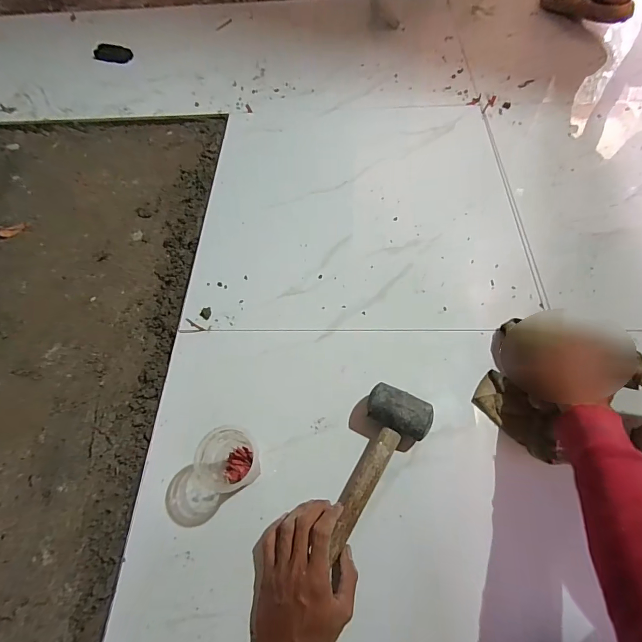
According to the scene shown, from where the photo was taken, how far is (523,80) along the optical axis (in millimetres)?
907

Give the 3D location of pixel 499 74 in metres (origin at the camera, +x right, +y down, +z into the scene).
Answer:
(0.455, -0.628, 0.928)

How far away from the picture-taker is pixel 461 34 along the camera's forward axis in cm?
102.4

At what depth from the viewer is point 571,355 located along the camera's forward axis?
1.558ft

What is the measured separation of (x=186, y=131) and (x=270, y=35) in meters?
0.466

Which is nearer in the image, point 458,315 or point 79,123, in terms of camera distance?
point 458,315

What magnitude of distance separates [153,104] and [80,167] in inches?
9.97

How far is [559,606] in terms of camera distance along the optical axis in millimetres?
409

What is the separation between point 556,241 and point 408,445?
464 millimetres

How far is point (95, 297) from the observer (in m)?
0.677

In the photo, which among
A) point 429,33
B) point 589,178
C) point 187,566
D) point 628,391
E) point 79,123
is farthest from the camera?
point 429,33

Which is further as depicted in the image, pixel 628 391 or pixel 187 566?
pixel 628 391

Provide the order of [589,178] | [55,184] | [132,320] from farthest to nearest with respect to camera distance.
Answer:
[55,184], [589,178], [132,320]

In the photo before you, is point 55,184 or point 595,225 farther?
point 55,184

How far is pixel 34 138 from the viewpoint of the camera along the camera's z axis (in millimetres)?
904

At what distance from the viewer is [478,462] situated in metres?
0.487

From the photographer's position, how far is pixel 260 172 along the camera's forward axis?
0.792m

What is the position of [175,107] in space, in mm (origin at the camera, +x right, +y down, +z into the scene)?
(-372, -547, 933)

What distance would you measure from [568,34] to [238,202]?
3.389ft

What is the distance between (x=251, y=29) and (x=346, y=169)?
699 mm

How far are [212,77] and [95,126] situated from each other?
12.88 inches

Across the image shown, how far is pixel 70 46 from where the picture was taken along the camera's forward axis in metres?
1.084

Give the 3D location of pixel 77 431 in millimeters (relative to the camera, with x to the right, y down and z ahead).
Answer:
(-373, 170, 559)
